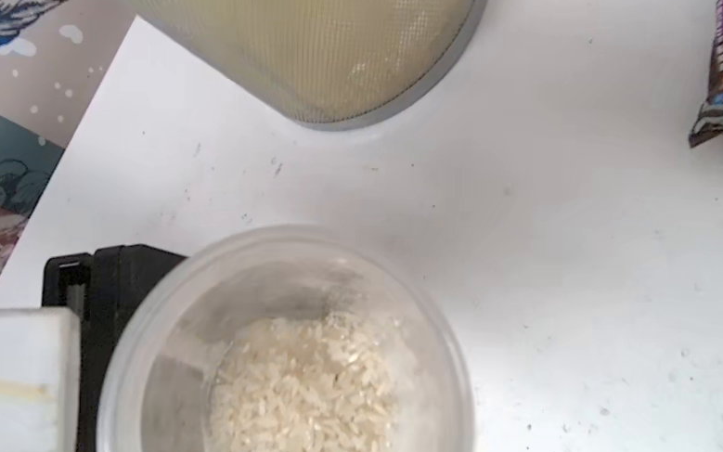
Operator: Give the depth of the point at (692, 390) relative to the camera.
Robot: ~325 millimeters
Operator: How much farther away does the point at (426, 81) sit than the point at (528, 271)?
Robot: ~64 millimeters
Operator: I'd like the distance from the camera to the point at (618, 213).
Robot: ~368 millimeters
